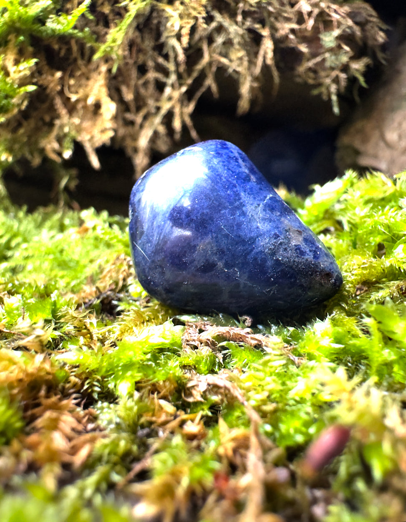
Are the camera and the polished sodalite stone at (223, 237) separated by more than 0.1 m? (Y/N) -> N
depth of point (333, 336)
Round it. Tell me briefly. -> Point (333, 336) has a depth from the camera of 5 cm.
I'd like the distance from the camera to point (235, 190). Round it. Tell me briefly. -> The distance from the camera to point (235, 190) is 6 cm.
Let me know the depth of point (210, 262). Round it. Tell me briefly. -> The camera sees point (210, 262) at a depth of 5 cm.
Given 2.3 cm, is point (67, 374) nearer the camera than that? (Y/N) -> N
